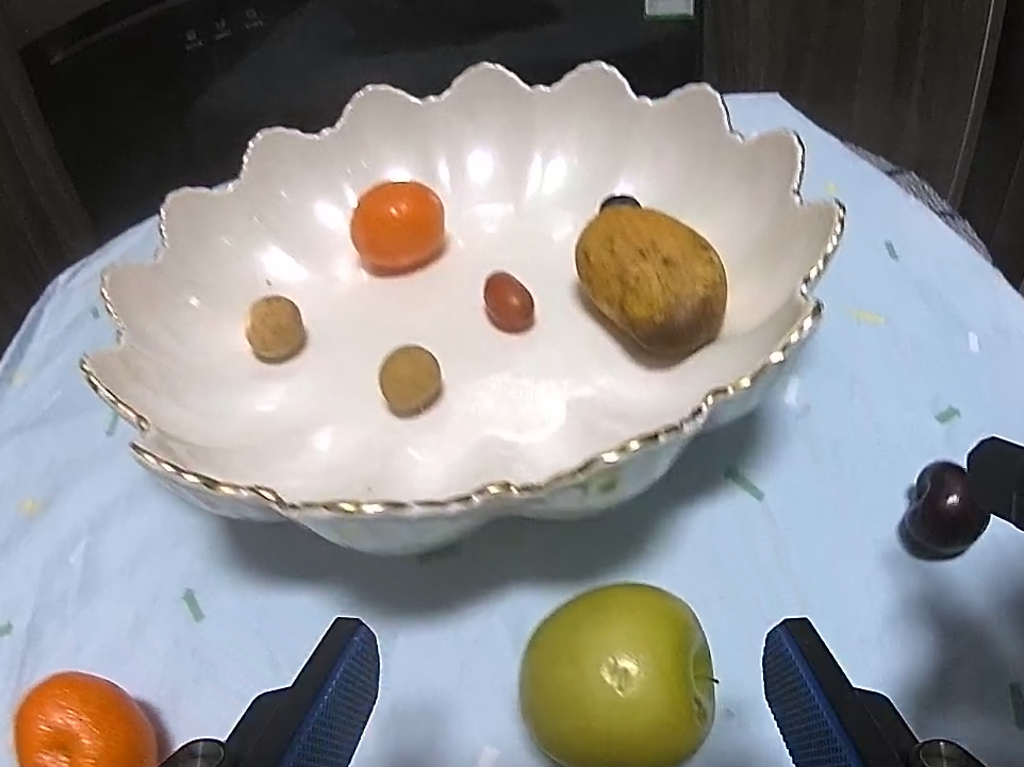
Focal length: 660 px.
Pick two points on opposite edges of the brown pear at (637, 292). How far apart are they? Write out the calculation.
True size ≈ 5.0 cm
Opposite edges: (604, 326), (698, 233)
Apparent size = sqrt((698 - 604)^2 + (326 - 233)^2) = 132 px
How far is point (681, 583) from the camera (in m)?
0.191
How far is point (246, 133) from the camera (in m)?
0.462
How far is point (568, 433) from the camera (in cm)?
22.1
